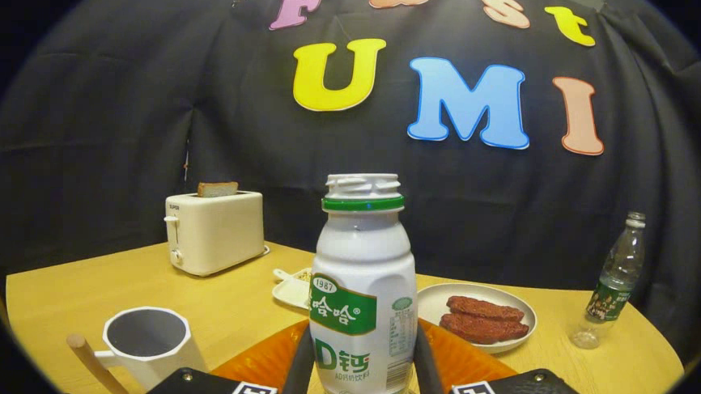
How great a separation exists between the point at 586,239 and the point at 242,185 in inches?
45.49

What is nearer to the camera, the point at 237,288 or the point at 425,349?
the point at 425,349

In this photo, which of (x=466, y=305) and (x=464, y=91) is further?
(x=464, y=91)

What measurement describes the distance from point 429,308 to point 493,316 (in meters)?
0.096

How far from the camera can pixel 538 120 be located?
1.880ft

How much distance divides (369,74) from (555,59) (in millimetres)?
609

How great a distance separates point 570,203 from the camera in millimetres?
555

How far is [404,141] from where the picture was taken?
70.3 cm

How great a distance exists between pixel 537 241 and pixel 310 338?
28.35 inches

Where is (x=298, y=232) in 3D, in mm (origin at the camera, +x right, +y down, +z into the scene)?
(-169, 129, 836)

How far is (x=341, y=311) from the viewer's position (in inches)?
3.98

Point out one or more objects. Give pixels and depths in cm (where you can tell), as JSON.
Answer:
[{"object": "white plate", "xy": [490, 347], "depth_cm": 22.5}, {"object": "cream toaster", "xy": [215, 230], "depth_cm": 47.8}, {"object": "wooden table", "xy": [61, 297]}, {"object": "small white dish", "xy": [293, 289], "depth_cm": 41.9}, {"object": "white cup", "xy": [150, 344]}, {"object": "white bottle", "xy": [363, 305], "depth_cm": 9.9}]

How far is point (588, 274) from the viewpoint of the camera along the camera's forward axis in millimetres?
533

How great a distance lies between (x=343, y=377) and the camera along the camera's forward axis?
0.102m

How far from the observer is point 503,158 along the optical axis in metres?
0.617

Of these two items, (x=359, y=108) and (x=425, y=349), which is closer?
(x=425, y=349)

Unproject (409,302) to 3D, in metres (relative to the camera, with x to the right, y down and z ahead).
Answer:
(0.026, 0.054, 0.108)

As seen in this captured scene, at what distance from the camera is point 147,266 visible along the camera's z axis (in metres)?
0.463
